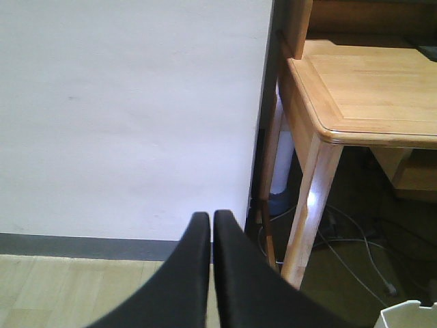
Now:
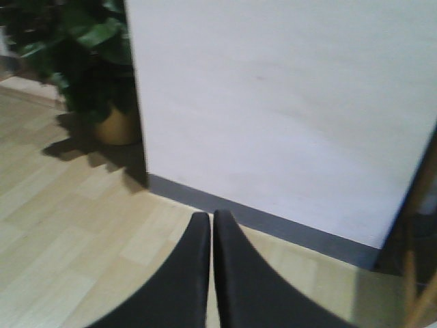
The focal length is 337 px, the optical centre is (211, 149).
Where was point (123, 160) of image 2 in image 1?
out of view
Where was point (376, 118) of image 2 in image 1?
[202, 120]
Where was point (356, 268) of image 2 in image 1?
hidden
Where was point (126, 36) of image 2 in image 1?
out of view
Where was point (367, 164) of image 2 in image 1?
[207, 166]
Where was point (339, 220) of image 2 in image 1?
hidden
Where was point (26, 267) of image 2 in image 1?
out of view
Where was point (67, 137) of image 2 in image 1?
out of view
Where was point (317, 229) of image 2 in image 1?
hidden
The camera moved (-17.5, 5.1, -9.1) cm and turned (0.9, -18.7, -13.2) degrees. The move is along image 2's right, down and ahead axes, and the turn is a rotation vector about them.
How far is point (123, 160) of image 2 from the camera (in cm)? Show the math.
Match in image 1: out of view, so can't triangulate
Depth by eye ≈ 168.9 cm
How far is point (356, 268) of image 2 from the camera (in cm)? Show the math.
Match in image 1: hidden, so can't triangulate
Depth by eye ≈ 120.8 cm
